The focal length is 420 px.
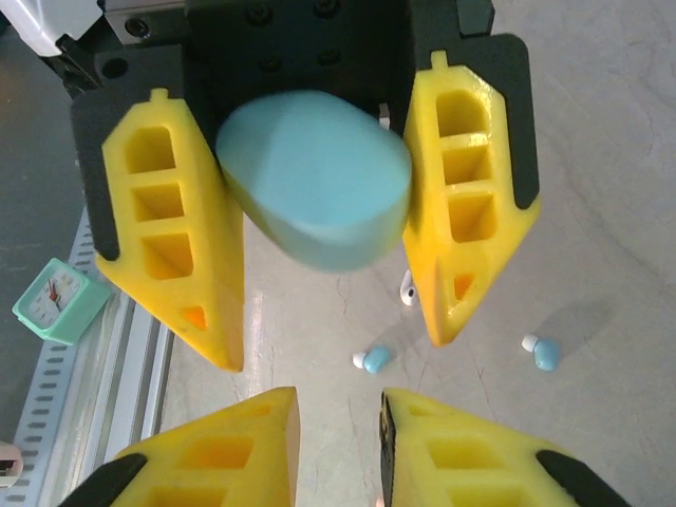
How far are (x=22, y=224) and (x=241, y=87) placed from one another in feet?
1.555

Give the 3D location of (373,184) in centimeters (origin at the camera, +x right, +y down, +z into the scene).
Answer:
(0.9, -1.6, 9.3)

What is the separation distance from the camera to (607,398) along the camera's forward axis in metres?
0.281

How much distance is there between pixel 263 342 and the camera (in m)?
0.347

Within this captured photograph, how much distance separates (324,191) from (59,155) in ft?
1.766

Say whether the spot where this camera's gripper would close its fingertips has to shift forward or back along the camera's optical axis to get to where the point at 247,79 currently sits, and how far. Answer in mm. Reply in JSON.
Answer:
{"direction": "forward", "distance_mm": 22}

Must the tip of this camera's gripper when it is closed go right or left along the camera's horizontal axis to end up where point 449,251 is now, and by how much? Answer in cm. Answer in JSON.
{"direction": "right", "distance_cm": 2.4}

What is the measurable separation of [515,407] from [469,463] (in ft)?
0.830

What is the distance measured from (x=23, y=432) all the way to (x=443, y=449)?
0.422 metres

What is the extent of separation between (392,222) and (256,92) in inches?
2.30

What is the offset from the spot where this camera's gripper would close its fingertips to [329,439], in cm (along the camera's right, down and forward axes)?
(-0.4, 10.2, 21.3)

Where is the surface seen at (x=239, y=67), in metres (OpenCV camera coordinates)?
(-0.025, -0.051, 0.111)

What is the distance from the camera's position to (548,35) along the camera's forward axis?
16.84 inches

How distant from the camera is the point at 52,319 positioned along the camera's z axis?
368 millimetres

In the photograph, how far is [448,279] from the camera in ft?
0.299

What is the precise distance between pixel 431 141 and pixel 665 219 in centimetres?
33.7

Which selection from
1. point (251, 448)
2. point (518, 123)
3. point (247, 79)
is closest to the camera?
point (251, 448)

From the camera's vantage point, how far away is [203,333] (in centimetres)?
9.1

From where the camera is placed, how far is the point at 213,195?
0.328 feet

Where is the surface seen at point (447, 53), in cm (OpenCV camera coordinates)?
(2.5, -4.4, 9.0)

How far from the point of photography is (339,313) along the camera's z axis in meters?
0.345

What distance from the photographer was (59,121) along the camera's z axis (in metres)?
0.528

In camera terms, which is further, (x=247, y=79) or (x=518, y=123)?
(x=247, y=79)

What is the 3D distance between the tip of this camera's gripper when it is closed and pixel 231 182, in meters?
0.059

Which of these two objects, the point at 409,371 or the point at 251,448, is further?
the point at 409,371

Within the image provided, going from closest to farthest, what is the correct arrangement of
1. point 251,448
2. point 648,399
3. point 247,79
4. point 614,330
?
point 251,448, point 247,79, point 648,399, point 614,330
